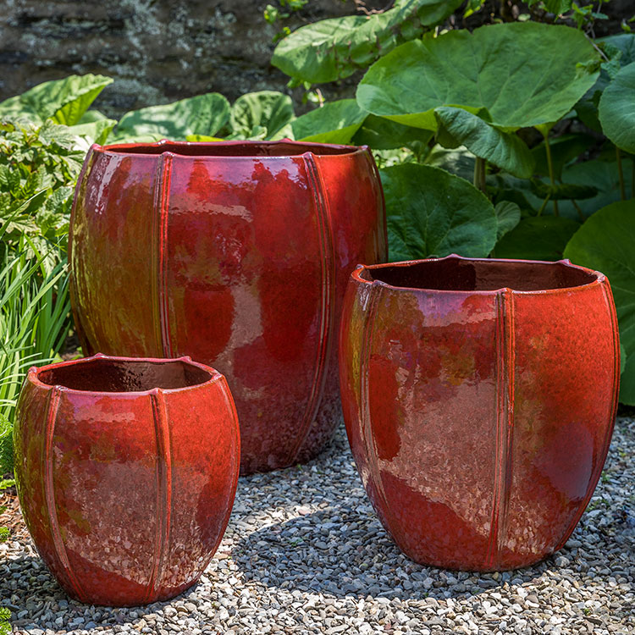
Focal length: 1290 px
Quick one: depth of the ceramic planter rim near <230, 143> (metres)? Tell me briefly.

The camera sees the ceramic planter rim near <230, 143> at a depth of 2.356 m.

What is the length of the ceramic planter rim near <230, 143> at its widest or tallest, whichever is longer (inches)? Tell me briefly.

From one end to the other, the ceramic planter rim near <230, 143> is roughly 19.3 in.

